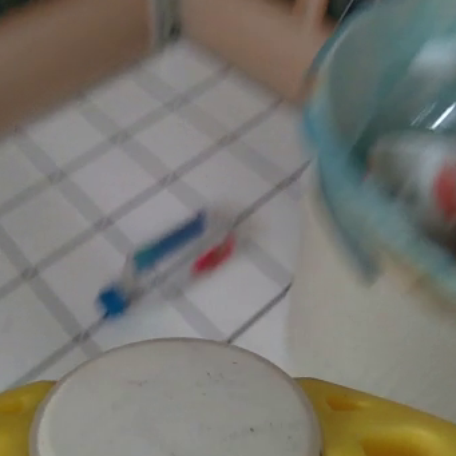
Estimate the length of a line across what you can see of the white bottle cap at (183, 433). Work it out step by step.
Physical size ≈ 3.8 cm
Endpoints: (31, 433), (320, 433)
Size in pixels = 320 - 31 = 289 px
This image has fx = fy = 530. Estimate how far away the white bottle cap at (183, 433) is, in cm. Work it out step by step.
Distance = focal length * physical size / size in pixels = 530 * 3.8 / 289 = 7.0 cm
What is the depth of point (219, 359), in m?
0.08
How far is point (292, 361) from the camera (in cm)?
47.6
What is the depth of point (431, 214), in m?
0.32
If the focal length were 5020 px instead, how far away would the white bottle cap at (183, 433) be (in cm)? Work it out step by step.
Distance = focal length * physical size / size in pixels = 5020 * 3.8 / 289 = 66.0 cm
